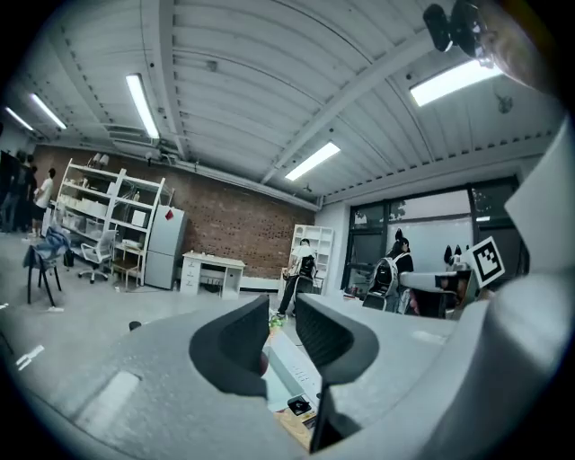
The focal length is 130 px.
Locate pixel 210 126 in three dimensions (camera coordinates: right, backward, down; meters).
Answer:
(-1.242, -1.799, -1.726)

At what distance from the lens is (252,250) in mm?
3389

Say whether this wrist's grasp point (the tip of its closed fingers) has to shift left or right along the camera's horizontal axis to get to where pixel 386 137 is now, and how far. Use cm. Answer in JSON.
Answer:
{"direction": "right", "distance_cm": 146.0}

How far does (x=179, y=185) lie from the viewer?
2641 millimetres

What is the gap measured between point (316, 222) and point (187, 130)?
13.130ft

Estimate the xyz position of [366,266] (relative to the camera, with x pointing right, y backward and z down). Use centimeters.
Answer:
(186.4, -276.4, 87.1)

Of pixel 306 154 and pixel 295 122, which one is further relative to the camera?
pixel 306 154

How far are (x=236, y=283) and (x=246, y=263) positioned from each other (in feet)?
1.857

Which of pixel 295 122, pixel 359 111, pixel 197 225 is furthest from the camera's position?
pixel 197 225

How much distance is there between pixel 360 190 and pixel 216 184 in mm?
3444

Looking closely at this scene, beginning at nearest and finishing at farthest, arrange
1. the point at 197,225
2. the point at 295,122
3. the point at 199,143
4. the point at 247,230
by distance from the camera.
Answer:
the point at 295,122, the point at 199,143, the point at 197,225, the point at 247,230

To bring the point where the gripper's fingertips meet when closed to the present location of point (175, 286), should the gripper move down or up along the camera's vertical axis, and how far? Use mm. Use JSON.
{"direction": "down", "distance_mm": 1072}

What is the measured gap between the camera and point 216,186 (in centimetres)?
305.0

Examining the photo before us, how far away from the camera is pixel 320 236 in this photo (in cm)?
334.4

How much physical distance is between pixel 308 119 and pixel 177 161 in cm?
276.7

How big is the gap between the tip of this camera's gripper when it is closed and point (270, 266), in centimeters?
363.8

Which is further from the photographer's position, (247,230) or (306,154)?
(247,230)

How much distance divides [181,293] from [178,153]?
2.959 m

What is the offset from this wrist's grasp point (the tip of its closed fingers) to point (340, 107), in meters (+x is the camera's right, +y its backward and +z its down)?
(0.592, -0.983, -1.342)

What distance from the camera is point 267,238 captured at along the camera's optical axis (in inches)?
141.39

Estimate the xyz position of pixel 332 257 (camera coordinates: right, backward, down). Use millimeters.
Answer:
(1217, -3258, 733)

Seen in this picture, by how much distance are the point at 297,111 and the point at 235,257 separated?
3.162m

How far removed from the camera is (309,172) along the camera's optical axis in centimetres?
288.6

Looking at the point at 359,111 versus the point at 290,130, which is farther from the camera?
the point at 290,130

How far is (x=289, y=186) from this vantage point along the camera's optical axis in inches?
146.45

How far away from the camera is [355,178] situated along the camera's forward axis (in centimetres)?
269.9

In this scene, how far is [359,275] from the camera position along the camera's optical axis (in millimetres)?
2866
